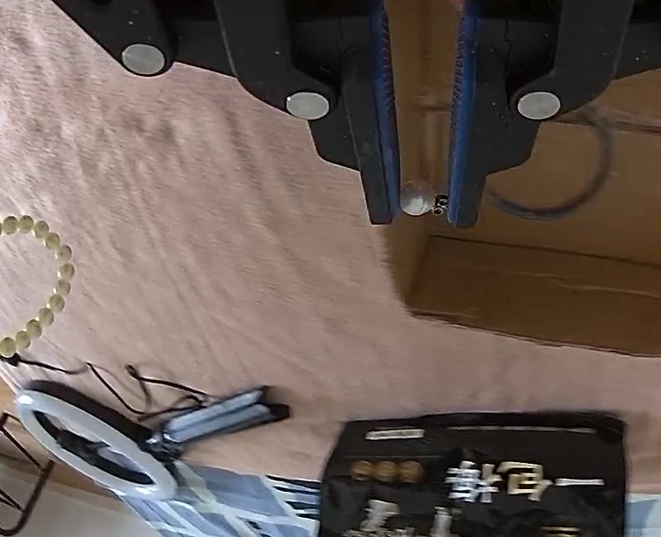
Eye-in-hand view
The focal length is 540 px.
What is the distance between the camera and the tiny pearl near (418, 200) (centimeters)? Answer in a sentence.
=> The tiny pearl near (418, 200) lies at roughly 12.3cm from the camera.
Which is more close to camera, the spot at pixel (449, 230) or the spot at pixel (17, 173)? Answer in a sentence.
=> Weighing the spot at pixel (449, 230) against the spot at pixel (17, 173) for camera distance, the nearer is the spot at pixel (449, 230).
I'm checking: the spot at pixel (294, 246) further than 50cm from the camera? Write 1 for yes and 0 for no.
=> 0
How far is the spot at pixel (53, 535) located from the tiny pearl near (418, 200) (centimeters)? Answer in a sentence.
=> The direct distance between the spot at pixel (53, 535) and the tiny pearl near (418, 200) works out to 239.0cm.
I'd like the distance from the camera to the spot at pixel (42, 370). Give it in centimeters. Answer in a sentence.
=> The photo places the spot at pixel (42, 370) at a depth of 57.2cm.
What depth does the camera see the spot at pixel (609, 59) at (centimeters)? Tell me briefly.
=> The depth of the spot at pixel (609, 59) is 6.6cm.
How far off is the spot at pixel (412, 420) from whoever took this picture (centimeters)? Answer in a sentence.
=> The distance from the camera to the spot at pixel (412, 420) is 41.3cm.
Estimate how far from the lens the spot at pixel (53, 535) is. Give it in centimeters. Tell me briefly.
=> The spot at pixel (53, 535) sits 186.0cm from the camera.
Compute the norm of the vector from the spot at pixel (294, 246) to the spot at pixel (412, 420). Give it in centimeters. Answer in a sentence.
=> As the crow flies, the spot at pixel (294, 246) to the spot at pixel (412, 420) is 17.9cm.
